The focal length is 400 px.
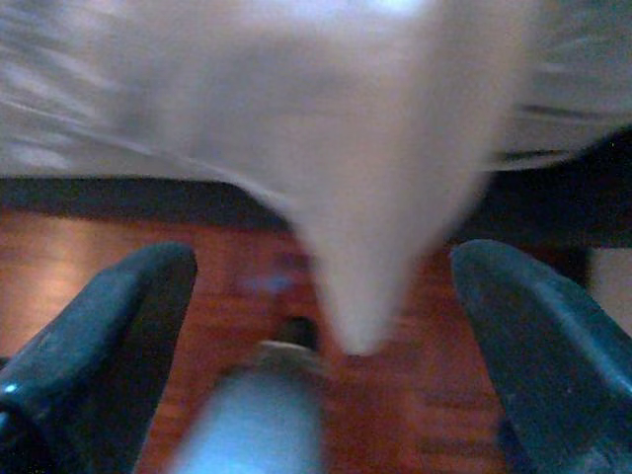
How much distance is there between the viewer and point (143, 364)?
72 millimetres

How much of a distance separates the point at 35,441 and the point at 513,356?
82mm

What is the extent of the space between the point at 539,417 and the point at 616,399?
18 millimetres

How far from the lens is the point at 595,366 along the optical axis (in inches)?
2.28

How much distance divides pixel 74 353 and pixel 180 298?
35mm

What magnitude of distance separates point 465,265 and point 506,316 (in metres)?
0.018

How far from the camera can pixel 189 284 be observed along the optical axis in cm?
10.1

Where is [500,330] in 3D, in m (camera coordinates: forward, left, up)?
(0.083, -0.040, -0.021)

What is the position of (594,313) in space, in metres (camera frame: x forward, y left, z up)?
(0.064, -0.047, -0.013)

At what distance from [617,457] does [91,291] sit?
0.283 feet

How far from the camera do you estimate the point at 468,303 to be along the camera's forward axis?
0.095m

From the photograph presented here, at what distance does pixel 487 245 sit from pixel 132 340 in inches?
3.09

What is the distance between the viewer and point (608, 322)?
0.063m

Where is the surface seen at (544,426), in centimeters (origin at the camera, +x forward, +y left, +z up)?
(6.9, -4.1, -3.4)

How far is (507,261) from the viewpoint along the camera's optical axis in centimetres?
8.3

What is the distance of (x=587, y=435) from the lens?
0.060 metres

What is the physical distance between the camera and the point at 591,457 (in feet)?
0.197

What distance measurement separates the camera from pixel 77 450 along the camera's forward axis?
0.056m
